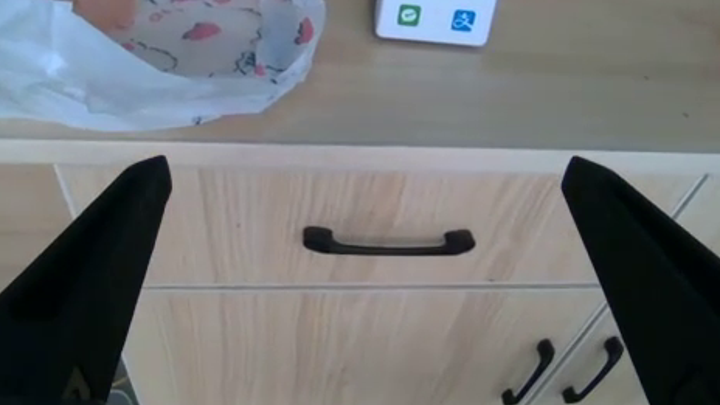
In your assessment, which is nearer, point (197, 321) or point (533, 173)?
point (533, 173)

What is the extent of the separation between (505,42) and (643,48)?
13.9 centimetres

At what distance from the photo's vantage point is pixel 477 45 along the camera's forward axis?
46.0cm

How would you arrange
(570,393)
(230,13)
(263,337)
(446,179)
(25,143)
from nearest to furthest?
1. (25,143)
2. (446,179)
3. (230,13)
4. (263,337)
5. (570,393)

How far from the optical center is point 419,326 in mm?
497

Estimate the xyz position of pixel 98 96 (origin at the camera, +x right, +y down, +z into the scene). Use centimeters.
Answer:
(-14.5, -5.8, 27.6)

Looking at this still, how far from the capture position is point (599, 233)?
11.8cm

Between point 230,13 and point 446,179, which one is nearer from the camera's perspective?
point 446,179

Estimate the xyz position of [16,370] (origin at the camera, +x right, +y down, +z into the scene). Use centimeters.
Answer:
(-4.8, 2.4, 7.0)

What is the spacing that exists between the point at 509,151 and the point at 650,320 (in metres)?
0.262

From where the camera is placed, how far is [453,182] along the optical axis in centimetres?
36.4

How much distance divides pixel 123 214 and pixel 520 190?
1.054ft

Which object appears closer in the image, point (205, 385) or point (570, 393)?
point (205, 385)

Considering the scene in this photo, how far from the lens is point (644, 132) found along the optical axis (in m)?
0.390

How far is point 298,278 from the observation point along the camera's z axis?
0.427 meters

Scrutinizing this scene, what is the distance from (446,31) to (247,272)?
0.264 meters

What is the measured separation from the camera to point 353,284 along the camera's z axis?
0.441m

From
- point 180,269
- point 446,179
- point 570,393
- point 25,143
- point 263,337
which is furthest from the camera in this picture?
point 570,393

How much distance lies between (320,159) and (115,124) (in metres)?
0.126

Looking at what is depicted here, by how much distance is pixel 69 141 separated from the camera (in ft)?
1.002

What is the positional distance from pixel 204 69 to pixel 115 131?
90mm

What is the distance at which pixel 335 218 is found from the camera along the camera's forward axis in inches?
14.82

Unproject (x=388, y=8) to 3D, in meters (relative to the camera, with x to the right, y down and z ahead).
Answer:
(0.025, -0.162, 0.428)
